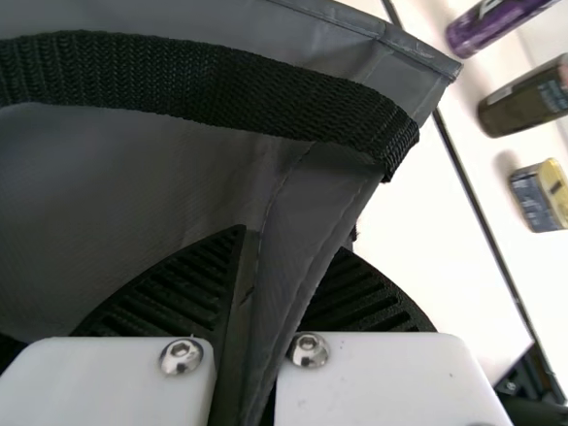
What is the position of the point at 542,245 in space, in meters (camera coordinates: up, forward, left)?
(-0.047, 0.527, -0.368)

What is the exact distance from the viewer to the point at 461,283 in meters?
0.44

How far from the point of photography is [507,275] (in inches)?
18.88

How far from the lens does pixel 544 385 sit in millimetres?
468

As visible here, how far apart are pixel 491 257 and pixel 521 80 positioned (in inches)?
9.03

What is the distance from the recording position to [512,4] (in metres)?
0.45

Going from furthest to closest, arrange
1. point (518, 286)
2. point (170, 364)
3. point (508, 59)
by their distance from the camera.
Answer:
point (508, 59), point (518, 286), point (170, 364)

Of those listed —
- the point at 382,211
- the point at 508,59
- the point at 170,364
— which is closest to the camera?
the point at 170,364

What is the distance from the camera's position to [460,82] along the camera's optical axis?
51.8 centimetres

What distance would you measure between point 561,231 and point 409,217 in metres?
0.31

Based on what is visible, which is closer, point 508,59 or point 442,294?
point 442,294

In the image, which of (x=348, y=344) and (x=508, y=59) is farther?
(x=508, y=59)

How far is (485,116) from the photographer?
51.1cm

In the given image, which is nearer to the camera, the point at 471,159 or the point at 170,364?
the point at 170,364

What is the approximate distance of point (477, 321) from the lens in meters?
0.44

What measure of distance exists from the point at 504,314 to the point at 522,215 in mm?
149

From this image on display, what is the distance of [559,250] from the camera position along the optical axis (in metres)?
0.55

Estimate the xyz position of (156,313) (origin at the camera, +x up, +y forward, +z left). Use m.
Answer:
(-0.023, 0.086, 0.028)

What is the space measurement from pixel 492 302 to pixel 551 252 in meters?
0.16

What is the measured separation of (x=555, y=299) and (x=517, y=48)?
1.344 ft

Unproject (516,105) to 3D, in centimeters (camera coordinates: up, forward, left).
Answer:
(13.8, 47.0, -29.7)

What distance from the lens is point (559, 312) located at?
51.4 cm

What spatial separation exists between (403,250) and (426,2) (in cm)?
37.0
